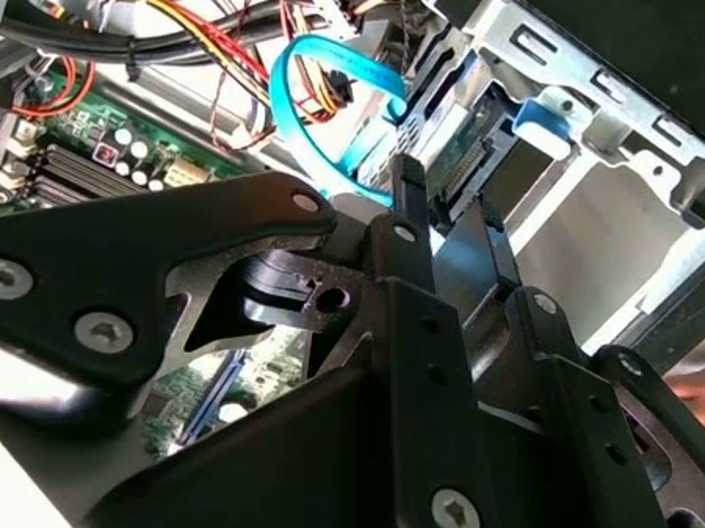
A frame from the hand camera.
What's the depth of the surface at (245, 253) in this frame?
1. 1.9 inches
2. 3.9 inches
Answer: 2.
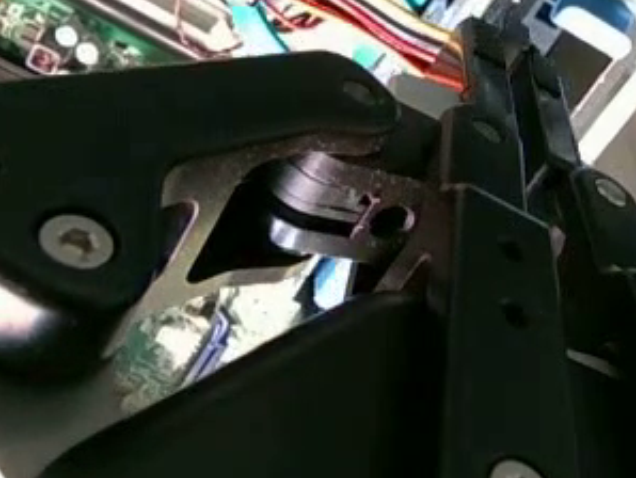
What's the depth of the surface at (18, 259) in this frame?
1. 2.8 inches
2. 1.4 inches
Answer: 1.
